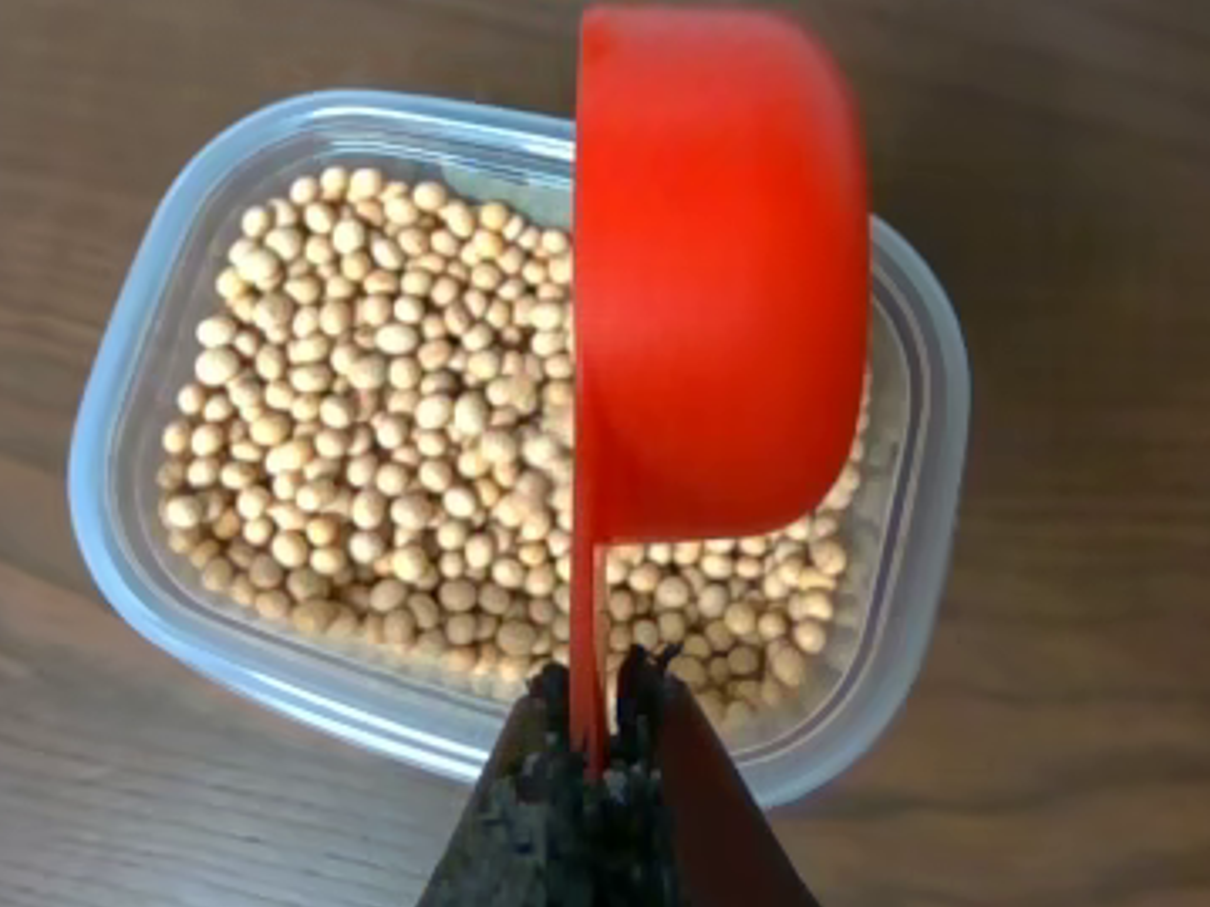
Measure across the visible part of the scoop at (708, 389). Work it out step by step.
True size ≈ 2.7 cm
Opposite edges: (579, 388), (859, 391)
Size in the image = √((859 − 579)² + (391 − 388)²) = 280 px
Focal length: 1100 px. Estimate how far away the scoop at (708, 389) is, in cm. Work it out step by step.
Distance from the camera = focal length × true size ÷ size in the image = 1100 × 2.7 ÷ 280 = 10.6 cm
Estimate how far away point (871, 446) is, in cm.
21.1
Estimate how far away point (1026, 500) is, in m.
0.26
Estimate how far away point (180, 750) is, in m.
0.26
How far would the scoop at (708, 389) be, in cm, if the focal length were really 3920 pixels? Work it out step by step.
Distance from the camera = focal length × true size ÷ size in the image = 3920 × 2.7 ÷ 280 = 37.8 cm
